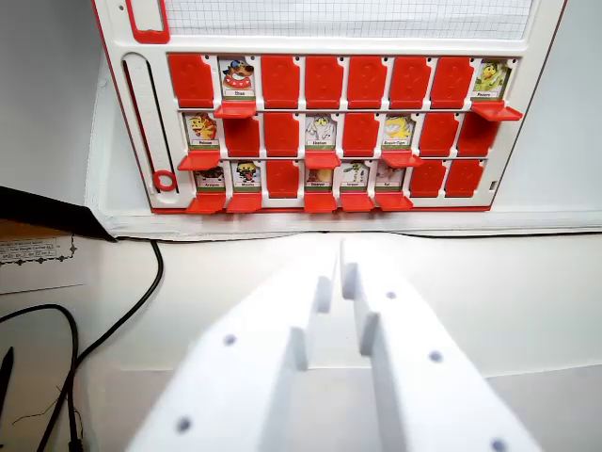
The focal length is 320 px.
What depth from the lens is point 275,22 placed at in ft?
0.716

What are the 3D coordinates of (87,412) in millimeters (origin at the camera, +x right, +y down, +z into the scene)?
(-178, 165, 268)

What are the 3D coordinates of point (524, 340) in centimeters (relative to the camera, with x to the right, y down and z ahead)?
(20.3, 11.6, 29.8)

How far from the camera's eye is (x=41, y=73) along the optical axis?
0.248 meters

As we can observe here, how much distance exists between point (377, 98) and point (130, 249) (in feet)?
0.834

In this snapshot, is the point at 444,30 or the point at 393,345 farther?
the point at 444,30

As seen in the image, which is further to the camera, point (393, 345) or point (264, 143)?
point (264, 143)

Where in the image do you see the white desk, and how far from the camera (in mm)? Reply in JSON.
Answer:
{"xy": [527, 292], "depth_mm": 307}

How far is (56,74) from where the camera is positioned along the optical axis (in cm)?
26.7

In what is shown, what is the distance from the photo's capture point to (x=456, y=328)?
298 millimetres

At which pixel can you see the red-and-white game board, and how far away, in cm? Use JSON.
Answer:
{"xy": [321, 122], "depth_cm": 25.9}

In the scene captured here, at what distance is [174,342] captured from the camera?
28.6 centimetres

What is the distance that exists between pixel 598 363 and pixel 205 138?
1.333 feet

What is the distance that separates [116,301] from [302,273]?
0.273 m

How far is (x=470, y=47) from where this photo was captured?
0.229 metres

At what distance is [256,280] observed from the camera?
300 mm

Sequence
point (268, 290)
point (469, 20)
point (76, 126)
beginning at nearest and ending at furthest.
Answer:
point (268, 290) → point (469, 20) → point (76, 126)

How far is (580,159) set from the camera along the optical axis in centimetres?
31.6

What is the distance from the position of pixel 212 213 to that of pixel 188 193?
29 mm
